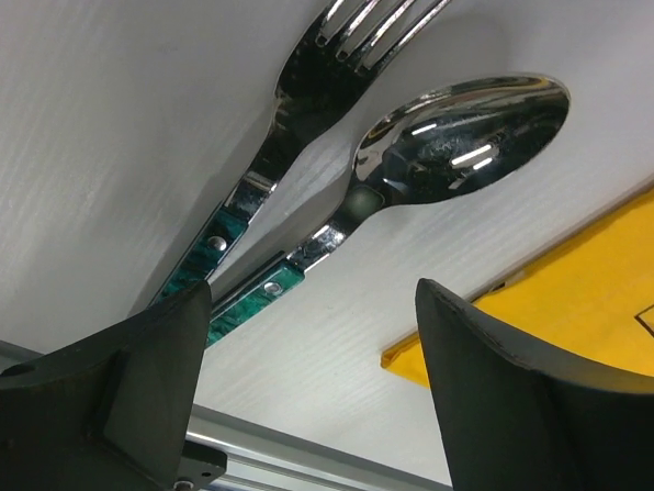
The gap between the jaw tips and the spoon located at (x=468, y=133) is about 3 inches.
Straight-line range from the fingertips to the fork located at (x=326, y=76): 3 inches.
From the end effector fingertips to the yellow cloth located at (x=584, y=298) it is 5 inches.
